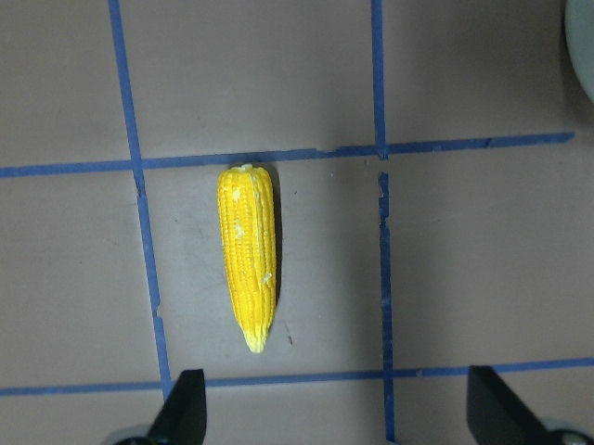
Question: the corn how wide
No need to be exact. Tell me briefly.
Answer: Somewhere near 46 millimetres.

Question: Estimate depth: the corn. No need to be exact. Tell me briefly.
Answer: 377 millimetres from the camera.

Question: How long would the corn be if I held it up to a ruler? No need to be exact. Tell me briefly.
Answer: 185 millimetres, roughly.

